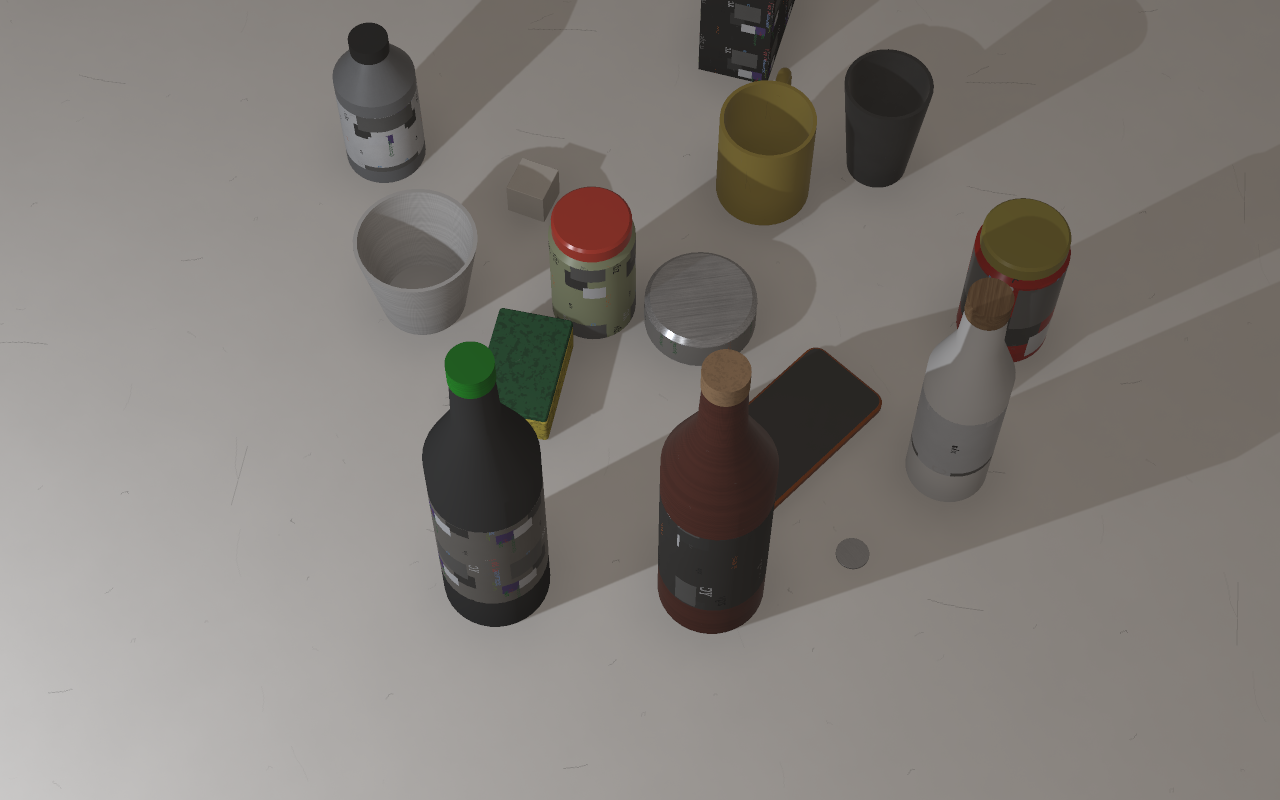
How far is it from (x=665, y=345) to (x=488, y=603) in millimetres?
254

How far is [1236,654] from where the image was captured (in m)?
1.522

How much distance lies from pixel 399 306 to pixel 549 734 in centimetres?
33.9

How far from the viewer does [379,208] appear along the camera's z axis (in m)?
1.615

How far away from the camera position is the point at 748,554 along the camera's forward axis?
56.33 inches

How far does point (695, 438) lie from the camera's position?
1.343m

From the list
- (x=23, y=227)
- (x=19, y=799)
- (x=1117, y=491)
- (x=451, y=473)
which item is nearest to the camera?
(x=451, y=473)

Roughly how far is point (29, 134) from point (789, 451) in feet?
2.191

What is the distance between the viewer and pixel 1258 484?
1.589 m

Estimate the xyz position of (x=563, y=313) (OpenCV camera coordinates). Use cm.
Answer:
(-5.7, -6.5, 162.7)

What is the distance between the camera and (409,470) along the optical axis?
1593mm

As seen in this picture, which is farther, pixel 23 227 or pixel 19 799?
pixel 23 227

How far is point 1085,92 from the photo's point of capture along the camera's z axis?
69.57 inches

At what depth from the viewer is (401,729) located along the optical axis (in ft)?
4.898

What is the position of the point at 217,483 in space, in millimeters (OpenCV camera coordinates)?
(-309, 61, 1587)

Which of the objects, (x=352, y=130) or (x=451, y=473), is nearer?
(x=451, y=473)

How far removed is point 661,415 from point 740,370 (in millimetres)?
334
